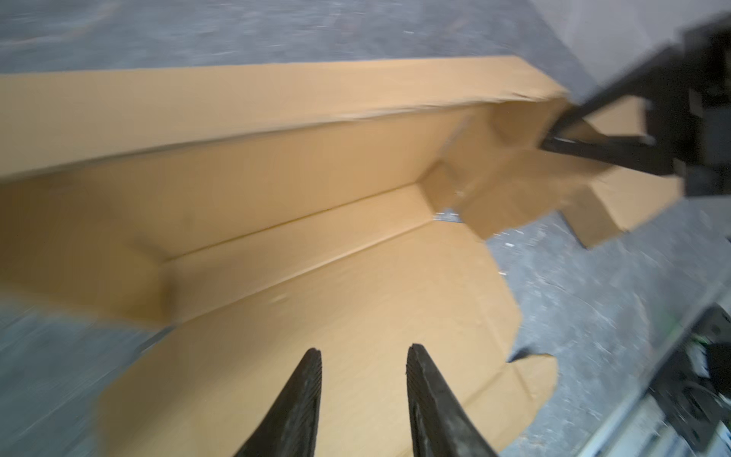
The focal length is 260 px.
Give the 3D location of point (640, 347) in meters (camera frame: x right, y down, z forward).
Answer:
(0.338, 0.151, 0.314)

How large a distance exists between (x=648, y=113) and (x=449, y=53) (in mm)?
340

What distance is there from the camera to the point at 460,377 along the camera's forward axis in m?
0.251

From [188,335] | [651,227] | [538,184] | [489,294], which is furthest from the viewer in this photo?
[651,227]

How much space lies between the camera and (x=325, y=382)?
223mm

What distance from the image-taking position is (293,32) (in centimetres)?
36.2

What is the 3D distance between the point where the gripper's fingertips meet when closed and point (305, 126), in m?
0.097

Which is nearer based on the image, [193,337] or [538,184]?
[193,337]

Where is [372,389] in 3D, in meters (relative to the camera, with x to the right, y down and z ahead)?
(0.007, 0.145, 0.230)

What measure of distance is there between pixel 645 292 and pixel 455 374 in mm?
311

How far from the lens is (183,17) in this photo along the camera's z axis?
12.78 inches

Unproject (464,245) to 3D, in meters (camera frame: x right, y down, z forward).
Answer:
(0.119, 0.032, 0.305)

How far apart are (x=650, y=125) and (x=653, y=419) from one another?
1.065 feet

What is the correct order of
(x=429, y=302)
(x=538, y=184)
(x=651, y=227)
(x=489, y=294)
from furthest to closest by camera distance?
(x=651, y=227)
(x=489, y=294)
(x=429, y=302)
(x=538, y=184)

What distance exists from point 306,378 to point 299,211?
179 mm

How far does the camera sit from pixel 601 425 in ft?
0.879

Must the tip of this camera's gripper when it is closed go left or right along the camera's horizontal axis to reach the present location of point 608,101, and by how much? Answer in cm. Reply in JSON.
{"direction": "right", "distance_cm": 15.9}

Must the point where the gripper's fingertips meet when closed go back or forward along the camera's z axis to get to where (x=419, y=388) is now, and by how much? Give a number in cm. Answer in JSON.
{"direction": "back", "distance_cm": 2.5}

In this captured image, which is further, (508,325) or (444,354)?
(508,325)

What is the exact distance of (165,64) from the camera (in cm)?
29.6

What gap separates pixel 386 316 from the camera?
25.5 cm

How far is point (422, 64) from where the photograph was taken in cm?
15.7

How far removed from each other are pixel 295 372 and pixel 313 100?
0.109m

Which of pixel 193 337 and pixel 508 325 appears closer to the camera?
pixel 193 337

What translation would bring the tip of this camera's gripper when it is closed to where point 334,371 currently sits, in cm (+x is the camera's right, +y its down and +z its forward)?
(-2.6, 7.8, 13.3)

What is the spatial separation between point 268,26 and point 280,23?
0.020m

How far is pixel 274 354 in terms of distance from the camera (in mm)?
221
